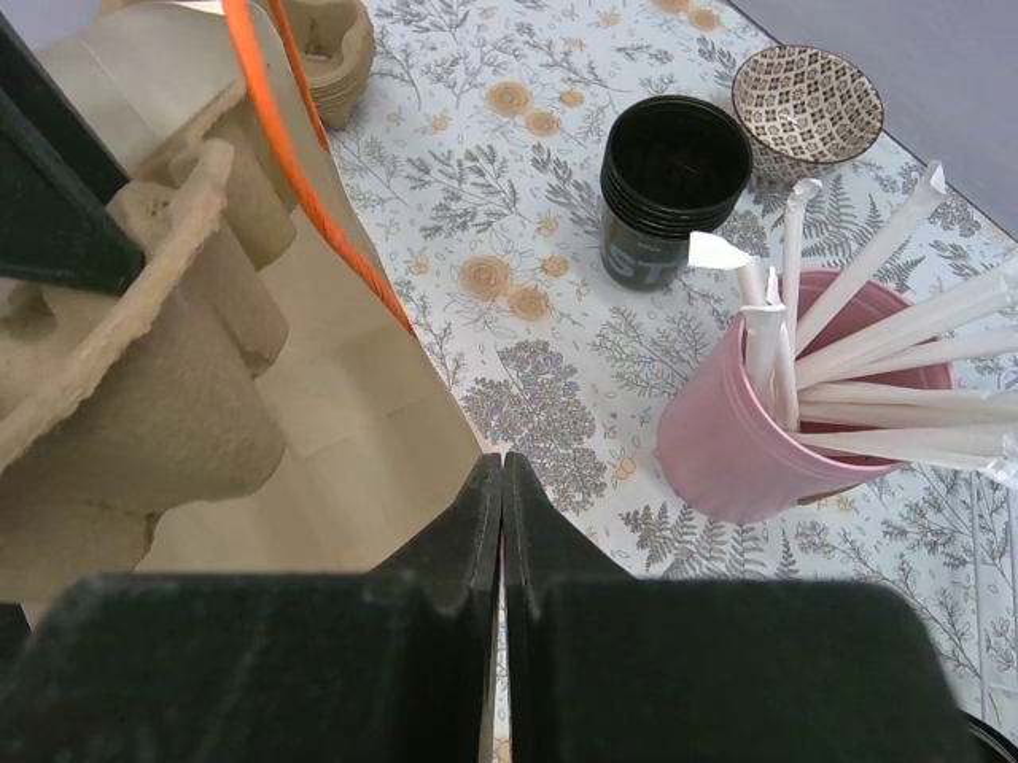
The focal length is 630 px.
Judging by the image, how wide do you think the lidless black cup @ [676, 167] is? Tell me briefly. Maybe 8.6 centimetres.
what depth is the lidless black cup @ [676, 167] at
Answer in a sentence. I'd say 43.7 centimetres.
